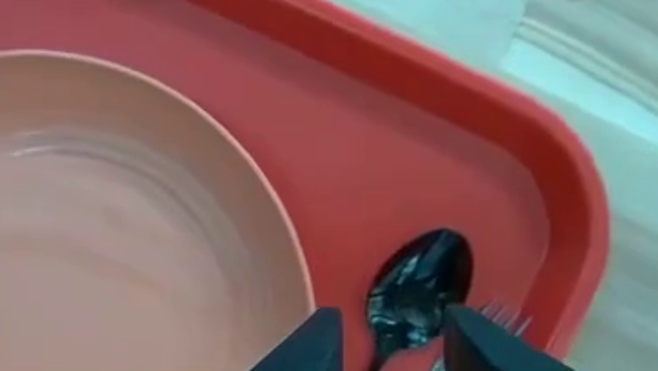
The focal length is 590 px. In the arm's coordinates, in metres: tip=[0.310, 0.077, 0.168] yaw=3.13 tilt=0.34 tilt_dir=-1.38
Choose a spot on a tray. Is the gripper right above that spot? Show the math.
Tray: pixel (402, 148)
Spot straight below the gripper: (389, 262)
Gap right in the picture: about 0.006 m
Gap up in the picture: about 0.054 m
Picture right, in the arm's axes = (cos(yaw), sin(yaw)) = (cos(3.13), sin(3.13)) = (-1.000, 0.012)
Picture up, in the arm's axes = (-sin(yaw), cos(yaw)) = (-0.012, -1.000)
Move = gap right * picture right + gap up * picture up = 0.006 * (-1.000, 0.012) + 0.054 * (-0.012, -1.000) = (-0.007, -0.054) m
New position = tip + move = (0.310, 0.077) + (-0.007, -0.054) = (0.303, 0.023) m
Distance to move = sqrt((-0.007)^2 + (-0.054)^2) = 0.054 m
Lined up (within 0.02 m)? 0.054 >= 0.02, so no
